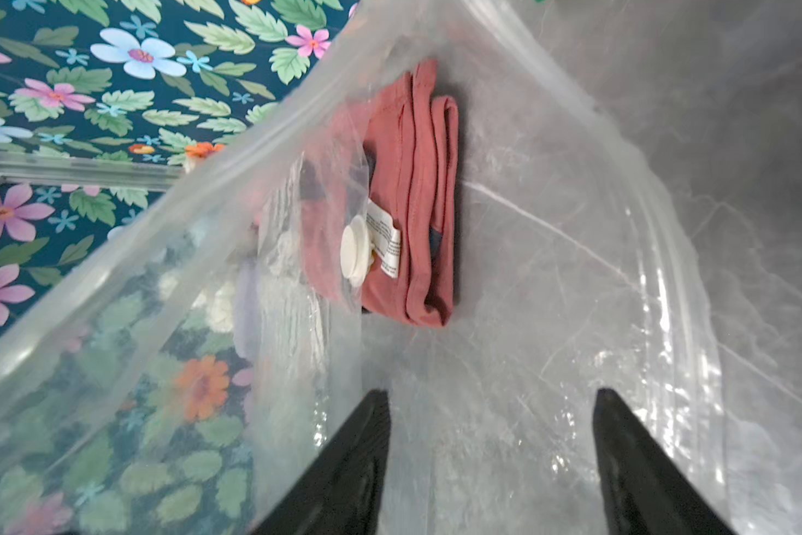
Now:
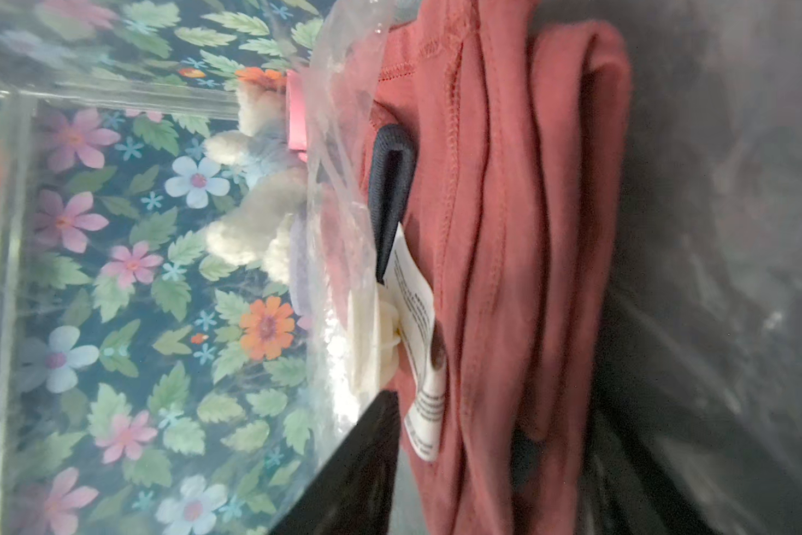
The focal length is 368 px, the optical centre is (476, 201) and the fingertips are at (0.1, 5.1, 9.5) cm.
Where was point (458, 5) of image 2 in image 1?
[401, 91]
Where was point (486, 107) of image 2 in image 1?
[414, 127]
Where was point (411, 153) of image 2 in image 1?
[369, 161]
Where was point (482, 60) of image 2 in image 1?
[413, 110]
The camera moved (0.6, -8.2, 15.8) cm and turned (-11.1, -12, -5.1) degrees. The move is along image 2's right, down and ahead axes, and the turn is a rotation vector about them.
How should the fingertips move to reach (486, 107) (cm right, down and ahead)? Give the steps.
Match in image 1: (414, 127)
Lens distortion: small, but non-square pixels can throw off triangulation
Depth by eye ≈ 8.8 cm
Right of the camera ≈ 0.2 cm
Down from the camera ≈ -2.1 cm
Offset = (right, down, depth) - fingertips = (0.2, -2.1, 8.8) - (0.1, 5.1, 9.5) = (0.1, -7.2, -0.7) cm
Is that point where the fingertips would close? no
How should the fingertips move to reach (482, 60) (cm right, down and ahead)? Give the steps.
Match in image 1: (413, 110)
Lens distortion: small, but non-square pixels can throw off triangulation
Depth by eye ≈ 9.0 cm
Right of the camera ≈ 0.2 cm
Down from the camera ≈ -3.2 cm
Offset = (right, down, depth) - fingertips = (0.2, -3.2, 9.0) - (0.1, 5.1, 9.5) = (0.1, -8.3, -0.5) cm
Is that point where the fingertips would close? no
